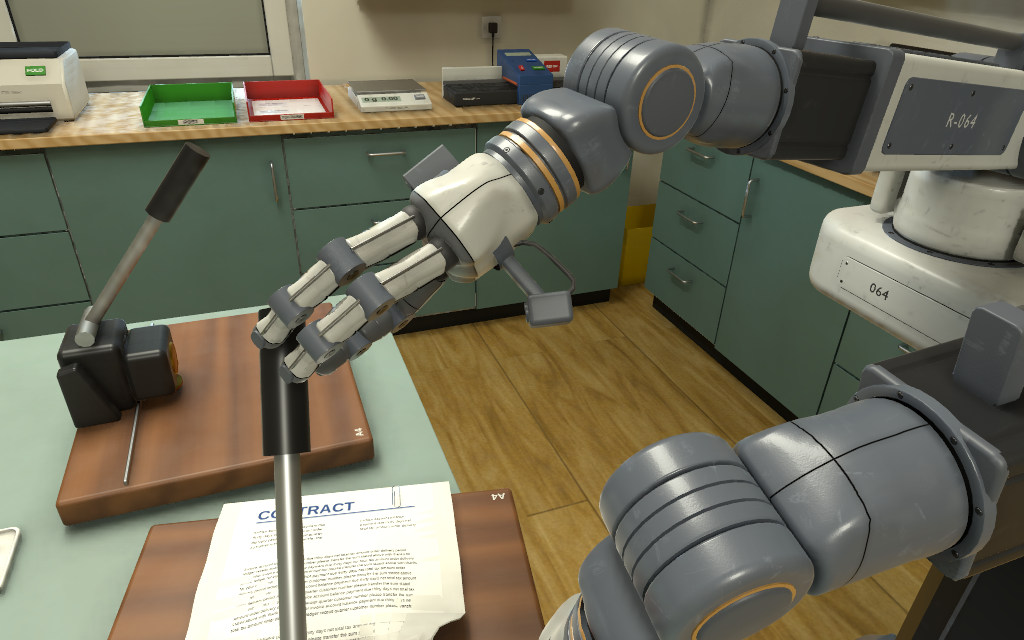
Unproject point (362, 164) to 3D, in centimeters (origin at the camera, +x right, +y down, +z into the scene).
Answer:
(-49.7, -51.7, 220.5)

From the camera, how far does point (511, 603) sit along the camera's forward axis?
535 millimetres

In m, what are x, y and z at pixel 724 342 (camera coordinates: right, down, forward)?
(0.760, 0.080, 2.374)

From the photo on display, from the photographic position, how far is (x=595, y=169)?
1.259ft

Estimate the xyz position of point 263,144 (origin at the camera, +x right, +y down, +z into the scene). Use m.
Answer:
(-0.773, -0.546, 2.066)

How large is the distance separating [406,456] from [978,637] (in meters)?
0.832

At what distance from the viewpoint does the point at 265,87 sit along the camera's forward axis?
7.593 ft

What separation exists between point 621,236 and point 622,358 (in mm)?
527

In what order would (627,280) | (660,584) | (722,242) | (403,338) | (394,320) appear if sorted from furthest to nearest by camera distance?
(627,280) > (403,338) > (722,242) > (394,320) > (660,584)

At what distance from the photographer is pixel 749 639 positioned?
150.9cm

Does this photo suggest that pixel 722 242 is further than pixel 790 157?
Yes

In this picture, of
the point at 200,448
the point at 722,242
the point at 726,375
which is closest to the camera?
the point at 200,448

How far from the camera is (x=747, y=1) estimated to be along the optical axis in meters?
2.826

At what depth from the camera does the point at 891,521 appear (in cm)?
24.7

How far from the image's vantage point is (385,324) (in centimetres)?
42.8

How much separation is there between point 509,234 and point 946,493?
9.21 inches

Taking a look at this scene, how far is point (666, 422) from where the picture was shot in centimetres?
219.4

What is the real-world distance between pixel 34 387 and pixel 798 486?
90.6cm

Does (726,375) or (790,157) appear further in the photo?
(726,375)

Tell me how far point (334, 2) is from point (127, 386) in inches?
87.02

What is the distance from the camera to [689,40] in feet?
10.200

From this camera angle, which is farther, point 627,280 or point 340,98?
point 627,280

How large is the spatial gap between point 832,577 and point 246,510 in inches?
20.48
